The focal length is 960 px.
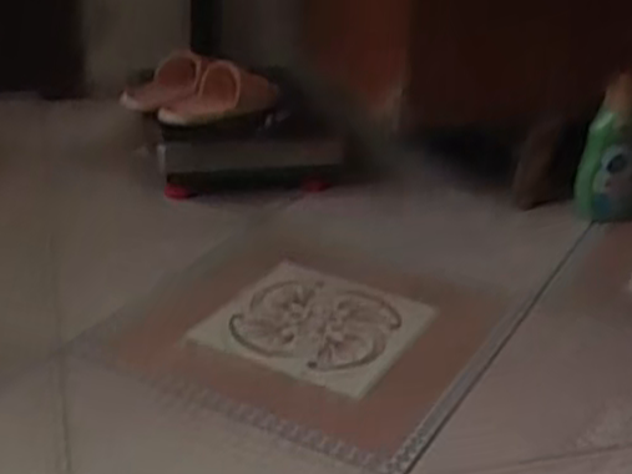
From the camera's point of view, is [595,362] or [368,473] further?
[595,362]

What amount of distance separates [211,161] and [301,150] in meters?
0.141

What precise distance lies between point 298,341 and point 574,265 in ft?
1.474

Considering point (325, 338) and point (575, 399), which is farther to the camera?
point (325, 338)

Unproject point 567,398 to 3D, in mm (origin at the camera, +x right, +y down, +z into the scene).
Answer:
(277, 178, 1046)

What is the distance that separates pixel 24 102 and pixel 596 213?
103.7 cm

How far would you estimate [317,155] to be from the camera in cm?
150.8

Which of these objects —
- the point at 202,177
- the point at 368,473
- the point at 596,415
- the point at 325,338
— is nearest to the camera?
the point at 368,473

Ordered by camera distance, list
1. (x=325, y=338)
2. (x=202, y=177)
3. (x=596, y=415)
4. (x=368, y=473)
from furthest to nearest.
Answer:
1. (x=202, y=177)
2. (x=325, y=338)
3. (x=596, y=415)
4. (x=368, y=473)

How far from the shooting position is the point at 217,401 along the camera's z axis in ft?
3.311

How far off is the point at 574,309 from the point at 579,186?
0.336 meters

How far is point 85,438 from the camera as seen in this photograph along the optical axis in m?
0.946

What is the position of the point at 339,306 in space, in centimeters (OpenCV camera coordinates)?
(3.0, 8.8, 120.9)

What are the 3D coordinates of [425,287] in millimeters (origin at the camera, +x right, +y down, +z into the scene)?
(148, 68, 1287)

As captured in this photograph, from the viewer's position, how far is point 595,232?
57.37 inches

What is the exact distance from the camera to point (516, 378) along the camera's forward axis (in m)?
1.072

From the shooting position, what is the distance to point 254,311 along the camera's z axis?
1.208 meters

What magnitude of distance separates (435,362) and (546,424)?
275 millimetres

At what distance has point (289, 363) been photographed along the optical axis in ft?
3.605

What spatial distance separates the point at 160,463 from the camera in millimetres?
909

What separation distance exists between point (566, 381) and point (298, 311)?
339mm

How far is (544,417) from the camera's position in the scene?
1012 millimetres

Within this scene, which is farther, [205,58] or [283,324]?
[205,58]
